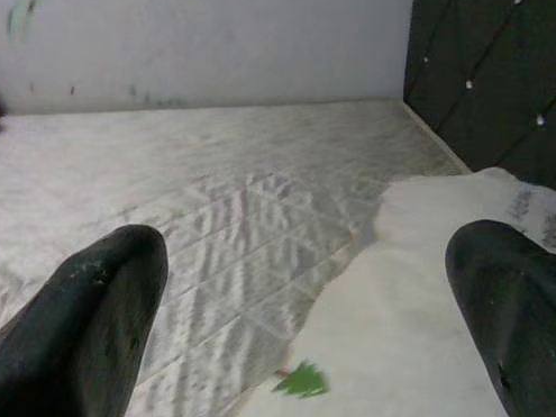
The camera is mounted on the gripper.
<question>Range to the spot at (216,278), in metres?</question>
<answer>0.697 metres</answer>
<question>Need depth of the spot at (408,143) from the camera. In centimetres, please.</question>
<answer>110.4 centimetres</answer>
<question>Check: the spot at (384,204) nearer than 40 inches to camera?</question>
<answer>yes</answer>
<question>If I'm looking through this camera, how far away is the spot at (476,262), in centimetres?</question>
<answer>9.1 centimetres</answer>
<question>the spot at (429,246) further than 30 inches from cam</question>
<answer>no</answer>
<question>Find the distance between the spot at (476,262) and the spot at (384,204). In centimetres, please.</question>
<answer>58.6 centimetres</answer>
